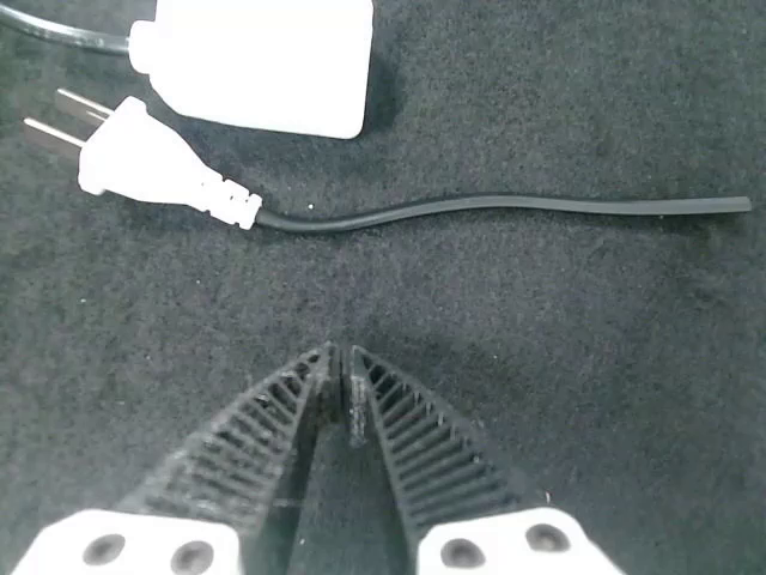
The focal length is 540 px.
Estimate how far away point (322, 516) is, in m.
0.131
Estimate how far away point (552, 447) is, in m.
0.135
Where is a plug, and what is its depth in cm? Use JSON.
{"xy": [134, 156], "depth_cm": 12.4}
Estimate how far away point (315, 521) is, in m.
0.131
